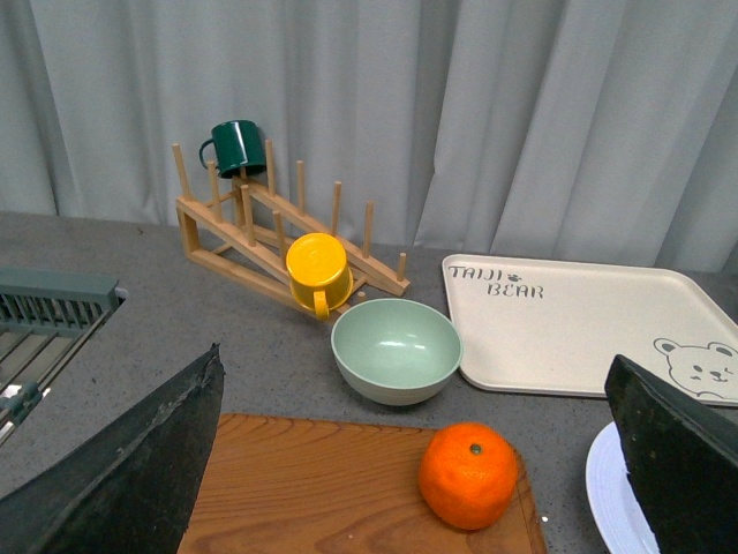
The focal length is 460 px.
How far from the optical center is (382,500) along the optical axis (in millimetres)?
376

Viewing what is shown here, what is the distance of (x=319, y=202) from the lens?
72.9cm

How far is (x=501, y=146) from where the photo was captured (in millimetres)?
668

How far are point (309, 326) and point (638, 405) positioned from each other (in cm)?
50.3

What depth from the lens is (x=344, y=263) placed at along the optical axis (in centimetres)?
50.8

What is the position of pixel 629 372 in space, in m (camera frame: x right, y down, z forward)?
(0.052, 0.018, 0.091)

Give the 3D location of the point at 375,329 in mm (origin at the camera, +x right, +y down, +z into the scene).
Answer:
(8, 53, 531)

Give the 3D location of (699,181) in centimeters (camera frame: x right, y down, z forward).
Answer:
(50.1, -15.4, 69.0)

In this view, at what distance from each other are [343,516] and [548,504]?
17.5 cm

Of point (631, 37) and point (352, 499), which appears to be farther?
point (631, 37)

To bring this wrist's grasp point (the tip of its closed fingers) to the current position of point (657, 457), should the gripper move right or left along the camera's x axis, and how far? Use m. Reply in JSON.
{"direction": "right", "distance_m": 0.042}

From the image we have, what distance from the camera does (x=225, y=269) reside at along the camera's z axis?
64.9 centimetres

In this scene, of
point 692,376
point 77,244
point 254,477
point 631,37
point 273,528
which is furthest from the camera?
point 77,244

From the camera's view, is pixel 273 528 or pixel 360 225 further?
pixel 360 225

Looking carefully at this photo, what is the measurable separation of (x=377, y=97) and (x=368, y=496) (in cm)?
49.6

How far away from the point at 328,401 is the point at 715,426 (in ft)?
1.387

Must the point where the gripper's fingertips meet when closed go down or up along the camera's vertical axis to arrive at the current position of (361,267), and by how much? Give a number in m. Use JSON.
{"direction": "up", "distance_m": 0.041}

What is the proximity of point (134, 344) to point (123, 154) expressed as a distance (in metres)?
0.344

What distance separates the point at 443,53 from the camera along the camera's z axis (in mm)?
610

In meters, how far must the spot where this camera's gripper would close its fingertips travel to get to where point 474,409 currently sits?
0.402

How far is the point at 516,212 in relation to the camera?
0.703 metres

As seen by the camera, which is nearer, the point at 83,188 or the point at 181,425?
the point at 181,425

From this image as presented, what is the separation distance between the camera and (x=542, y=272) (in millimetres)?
720

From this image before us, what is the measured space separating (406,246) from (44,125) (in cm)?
59.8

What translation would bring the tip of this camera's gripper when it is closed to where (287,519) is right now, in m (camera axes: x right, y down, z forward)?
(-0.073, 0.166, 0.255)

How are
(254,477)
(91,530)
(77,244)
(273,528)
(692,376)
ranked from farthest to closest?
(77,244) > (692,376) > (254,477) > (273,528) > (91,530)

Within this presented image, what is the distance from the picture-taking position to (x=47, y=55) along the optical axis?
2.047 ft
